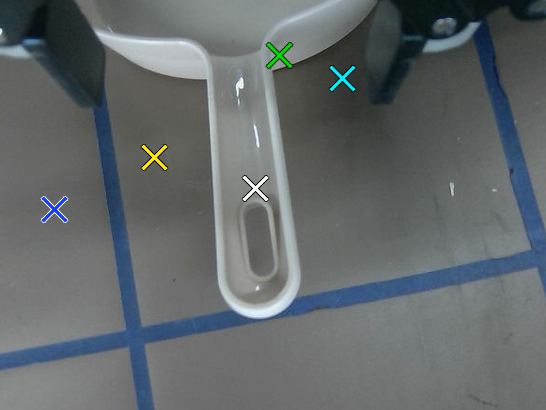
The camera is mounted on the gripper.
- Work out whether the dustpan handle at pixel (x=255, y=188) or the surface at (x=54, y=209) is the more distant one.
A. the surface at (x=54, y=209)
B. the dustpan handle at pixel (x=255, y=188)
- A.
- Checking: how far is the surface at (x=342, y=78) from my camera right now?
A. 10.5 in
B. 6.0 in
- A.
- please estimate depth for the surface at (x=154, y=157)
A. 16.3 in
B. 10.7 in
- B.
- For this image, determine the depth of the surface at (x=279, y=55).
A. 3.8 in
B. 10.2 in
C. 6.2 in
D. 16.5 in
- B.
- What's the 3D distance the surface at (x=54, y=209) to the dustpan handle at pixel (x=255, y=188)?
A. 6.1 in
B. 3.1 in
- A.
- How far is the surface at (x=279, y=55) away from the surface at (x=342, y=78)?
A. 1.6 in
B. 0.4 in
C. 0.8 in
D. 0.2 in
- A.
